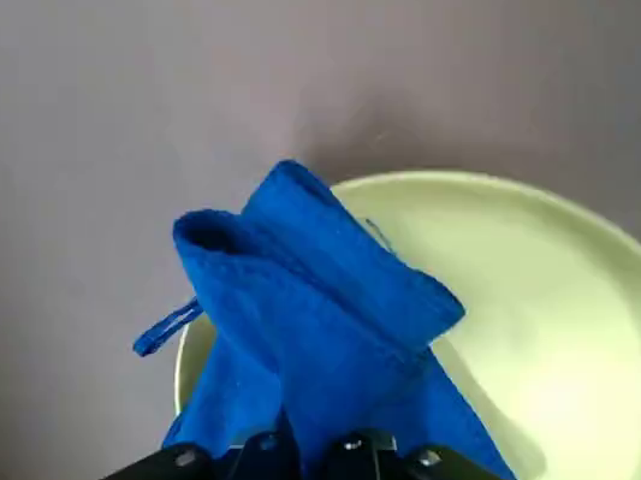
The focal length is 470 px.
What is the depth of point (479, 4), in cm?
13.8
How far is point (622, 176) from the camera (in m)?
0.142
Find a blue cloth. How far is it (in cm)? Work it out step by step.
Pixel: (328, 325)
Opposite edges: (325, 448), (333, 196)
Size in the image = √((333 - 325)² + (448 - 196)²) = 252 px
Real size ≈ 7.2 cm
Depth = focal length · real size / size in the image = 470 · 7.2 / 252 = 13.4 cm
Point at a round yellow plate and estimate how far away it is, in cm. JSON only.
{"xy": [588, 359], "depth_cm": 15.9}
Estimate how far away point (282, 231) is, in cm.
15.4
